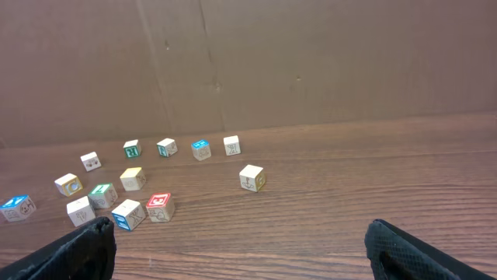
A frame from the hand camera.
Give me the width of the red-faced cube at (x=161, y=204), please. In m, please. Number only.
0.038
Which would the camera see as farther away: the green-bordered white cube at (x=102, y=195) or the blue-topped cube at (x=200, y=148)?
blue-topped cube
